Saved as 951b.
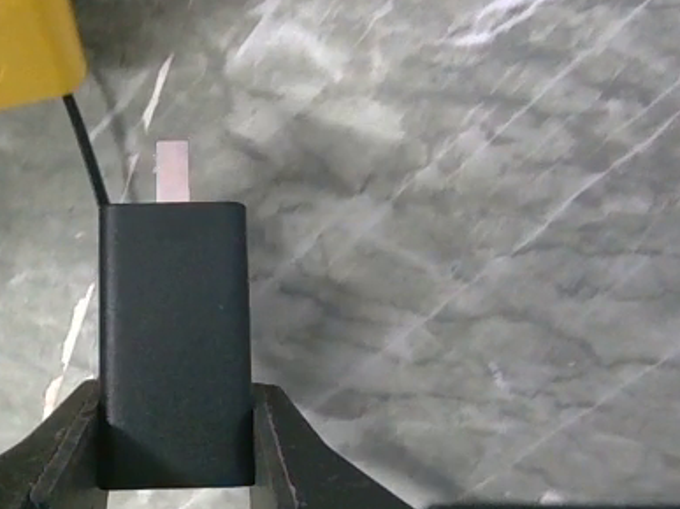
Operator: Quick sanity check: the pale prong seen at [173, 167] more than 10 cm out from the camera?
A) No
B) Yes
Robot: B) Yes
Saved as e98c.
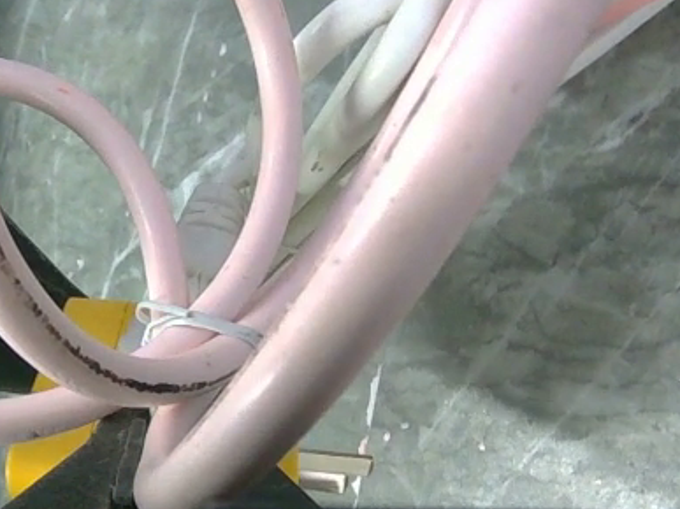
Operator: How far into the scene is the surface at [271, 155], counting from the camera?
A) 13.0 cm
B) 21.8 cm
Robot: A) 13.0 cm
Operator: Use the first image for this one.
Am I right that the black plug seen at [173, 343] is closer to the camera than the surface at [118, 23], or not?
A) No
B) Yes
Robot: B) Yes
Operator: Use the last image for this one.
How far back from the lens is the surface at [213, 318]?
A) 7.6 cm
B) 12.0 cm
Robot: B) 12.0 cm
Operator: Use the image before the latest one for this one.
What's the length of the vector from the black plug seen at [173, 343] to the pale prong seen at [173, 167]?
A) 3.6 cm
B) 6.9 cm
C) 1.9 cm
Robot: A) 3.6 cm
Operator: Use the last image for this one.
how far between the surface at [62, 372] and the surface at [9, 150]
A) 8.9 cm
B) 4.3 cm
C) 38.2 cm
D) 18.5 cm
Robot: C) 38.2 cm
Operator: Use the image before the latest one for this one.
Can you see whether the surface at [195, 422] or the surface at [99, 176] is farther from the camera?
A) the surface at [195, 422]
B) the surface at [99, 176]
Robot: B) the surface at [99, 176]
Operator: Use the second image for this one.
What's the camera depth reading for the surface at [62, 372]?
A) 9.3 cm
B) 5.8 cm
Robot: A) 9.3 cm
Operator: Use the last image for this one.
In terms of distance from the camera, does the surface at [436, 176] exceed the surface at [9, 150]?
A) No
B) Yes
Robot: A) No
